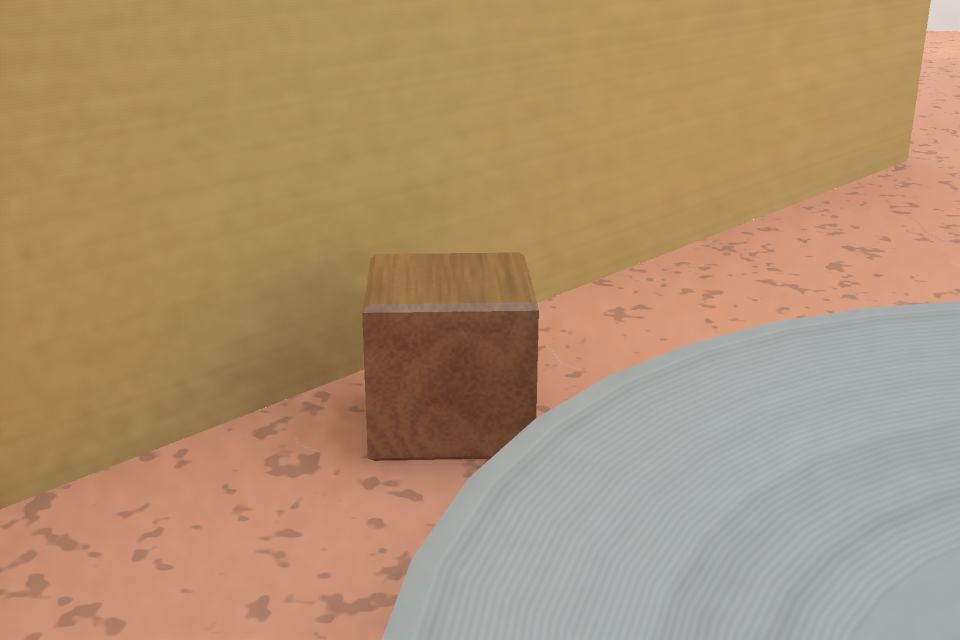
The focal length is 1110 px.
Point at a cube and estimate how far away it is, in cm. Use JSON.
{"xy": [448, 354], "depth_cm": 18.9}
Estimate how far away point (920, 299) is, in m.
0.276
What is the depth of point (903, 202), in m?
0.361
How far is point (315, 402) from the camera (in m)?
0.220
